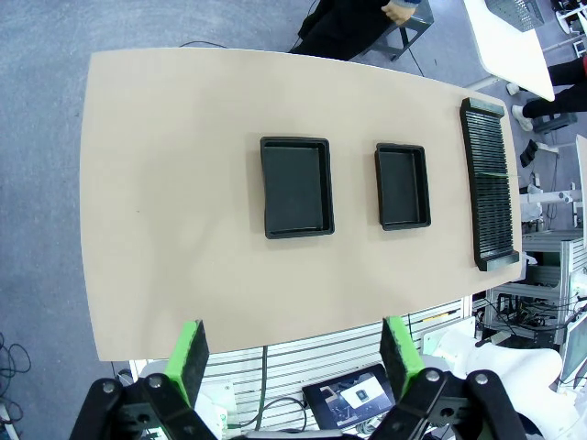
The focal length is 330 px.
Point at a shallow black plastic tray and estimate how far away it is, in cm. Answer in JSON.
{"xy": [296, 162], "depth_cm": 64.6}
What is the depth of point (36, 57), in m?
1.10
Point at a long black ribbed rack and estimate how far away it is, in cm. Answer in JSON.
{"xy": [480, 115], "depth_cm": 81.8}
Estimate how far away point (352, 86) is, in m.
0.70
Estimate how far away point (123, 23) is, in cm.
126.6
